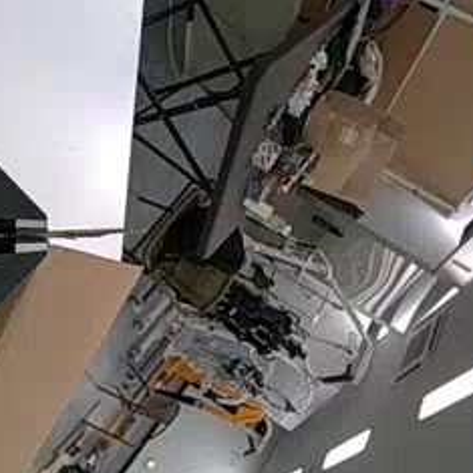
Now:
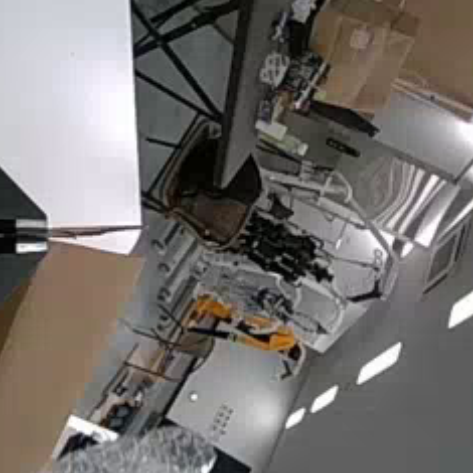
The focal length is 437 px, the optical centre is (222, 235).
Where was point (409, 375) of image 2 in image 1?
[377, 464]
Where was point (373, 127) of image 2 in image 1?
[358, 210]
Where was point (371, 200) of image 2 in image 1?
[350, 281]
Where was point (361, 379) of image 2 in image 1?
[326, 464]
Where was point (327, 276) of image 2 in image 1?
[300, 353]
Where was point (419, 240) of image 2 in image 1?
[395, 325]
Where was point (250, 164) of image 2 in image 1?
[235, 236]
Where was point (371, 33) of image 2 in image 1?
[359, 132]
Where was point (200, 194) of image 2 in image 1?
[183, 259]
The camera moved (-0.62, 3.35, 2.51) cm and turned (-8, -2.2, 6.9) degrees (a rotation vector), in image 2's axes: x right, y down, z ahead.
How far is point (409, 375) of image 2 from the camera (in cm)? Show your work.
In image 1: (377, 464)
Lens distortion: small
Corrected for the turn = (377, 464) rotated by (8, 2.2, -6.9) degrees = (408, 374)
Disparity in x = 408 − 409 = -1 px, too small to triangulate
Depth ≈ 455.7 cm
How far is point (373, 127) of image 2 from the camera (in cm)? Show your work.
In image 1: (358, 210)
Lens distortion: small
Corrected for the turn = (358, 210) rotated by (8, 2.2, -6.9) degrees = (372, 129)
Disparity in y = 129 − 127 = 2 px, too small to triangulate
Depth ≈ 432.2 cm
